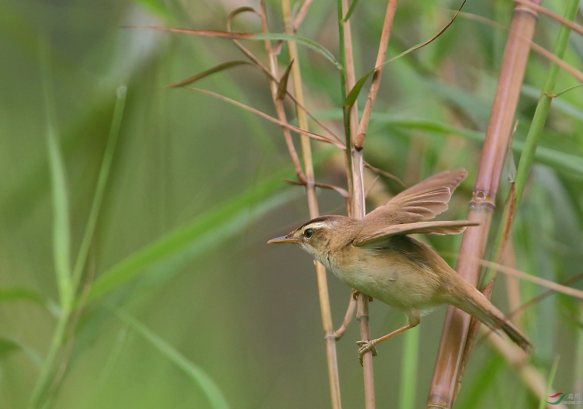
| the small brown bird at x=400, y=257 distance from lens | 320 mm |
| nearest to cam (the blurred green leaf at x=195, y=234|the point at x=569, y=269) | The blurred green leaf at x=195, y=234 |
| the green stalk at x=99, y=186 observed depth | 336 mm |
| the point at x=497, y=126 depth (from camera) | 293 mm |
